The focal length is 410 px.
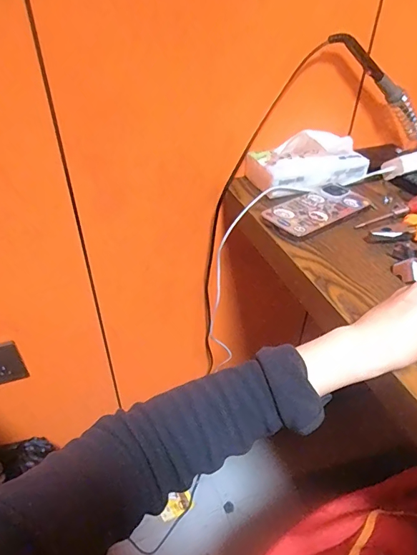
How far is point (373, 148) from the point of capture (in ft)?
2.178

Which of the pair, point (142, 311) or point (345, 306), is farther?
point (142, 311)

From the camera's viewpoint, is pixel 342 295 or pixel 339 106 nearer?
pixel 342 295

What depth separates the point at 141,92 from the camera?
51.5cm

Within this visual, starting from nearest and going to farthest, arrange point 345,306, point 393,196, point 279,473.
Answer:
point 345,306 → point 393,196 → point 279,473

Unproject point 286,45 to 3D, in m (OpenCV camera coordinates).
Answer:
(0.096, -0.283, 0.537)

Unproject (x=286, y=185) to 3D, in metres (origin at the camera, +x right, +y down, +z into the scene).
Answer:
(0.102, -0.118, 0.552)

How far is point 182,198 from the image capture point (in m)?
0.640

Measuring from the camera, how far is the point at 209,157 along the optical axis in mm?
612

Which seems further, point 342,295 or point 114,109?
point 114,109

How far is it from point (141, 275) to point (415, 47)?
20.14 inches

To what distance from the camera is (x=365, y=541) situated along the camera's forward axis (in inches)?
16.54

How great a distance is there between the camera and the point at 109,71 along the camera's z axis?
0.475 metres

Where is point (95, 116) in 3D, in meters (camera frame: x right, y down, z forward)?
(-0.131, -0.184, 0.492)

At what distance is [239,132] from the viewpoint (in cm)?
60.0

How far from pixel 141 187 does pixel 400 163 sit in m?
0.361

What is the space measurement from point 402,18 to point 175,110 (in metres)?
0.315

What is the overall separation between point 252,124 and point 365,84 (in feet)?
0.532

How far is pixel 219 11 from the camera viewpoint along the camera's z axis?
48.4 cm

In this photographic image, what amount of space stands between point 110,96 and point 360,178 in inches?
13.49

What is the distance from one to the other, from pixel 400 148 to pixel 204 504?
855mm

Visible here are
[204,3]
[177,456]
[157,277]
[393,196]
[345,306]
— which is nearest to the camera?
[177,456]

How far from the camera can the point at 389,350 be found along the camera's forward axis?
325 millimetres
